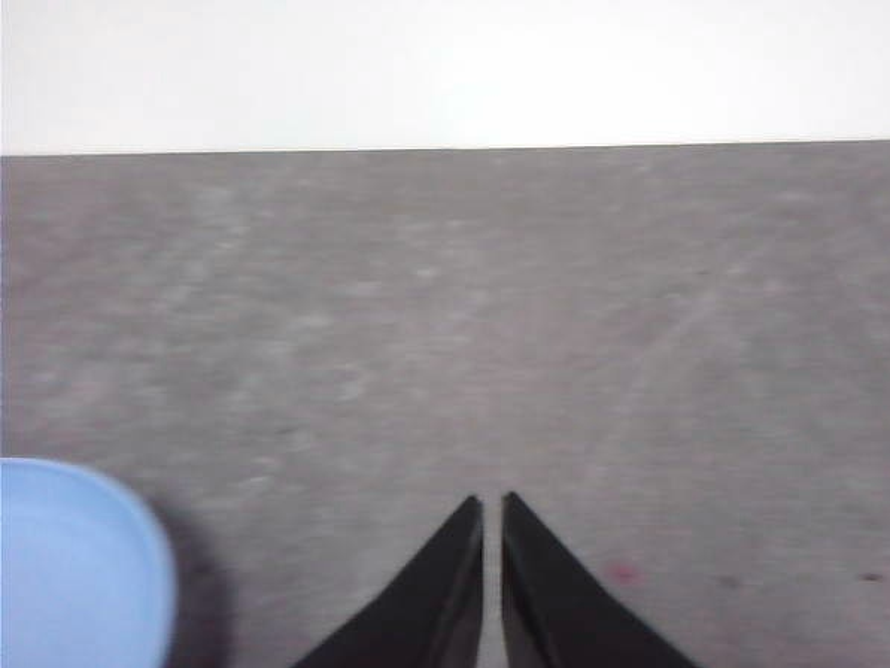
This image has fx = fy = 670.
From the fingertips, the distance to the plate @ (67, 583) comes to 204 millimeters.
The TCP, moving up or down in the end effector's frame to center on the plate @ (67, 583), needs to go 94 millimeters down.
